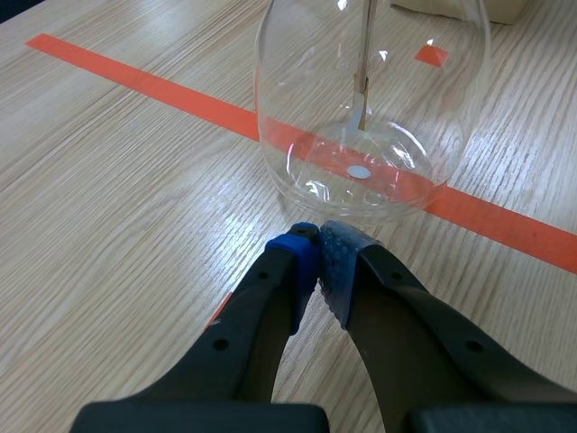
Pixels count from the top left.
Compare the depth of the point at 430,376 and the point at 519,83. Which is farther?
the point at 519,83
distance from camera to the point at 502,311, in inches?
5.5 inches
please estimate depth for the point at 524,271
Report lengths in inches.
5.9 inches
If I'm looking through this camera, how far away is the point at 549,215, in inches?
6.4 inches
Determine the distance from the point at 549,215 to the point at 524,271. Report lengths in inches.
1.4 inches
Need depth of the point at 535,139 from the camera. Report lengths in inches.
7.4 inches
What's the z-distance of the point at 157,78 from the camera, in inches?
10.2 inches
